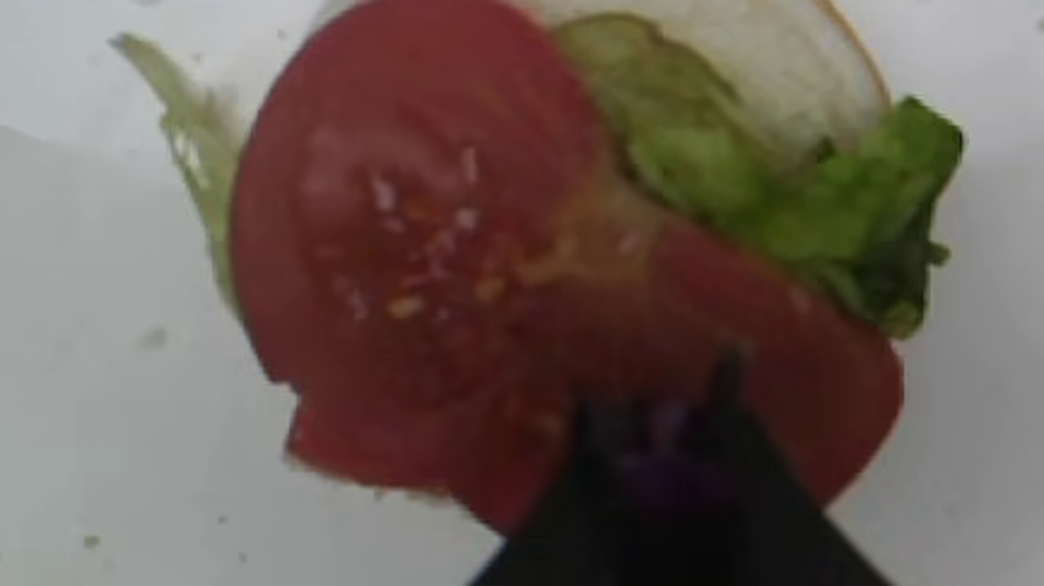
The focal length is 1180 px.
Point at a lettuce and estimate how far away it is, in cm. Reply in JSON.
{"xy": [837, 213], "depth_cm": 14.4}
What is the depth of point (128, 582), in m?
0.188
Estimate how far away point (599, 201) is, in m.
0.145
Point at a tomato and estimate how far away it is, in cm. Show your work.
Location: (452, 261)
Edges: (377, 486), (638, 196)
Apparent size = sqrt((638 - 377)^2 + (486 - 196)^2) = 390 px
True size ≈ 5.0 cm
Depth = focal length * true size / apparent size = 1180 * 5.0 / 390 = 15.1 cm
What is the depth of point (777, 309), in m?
0.145
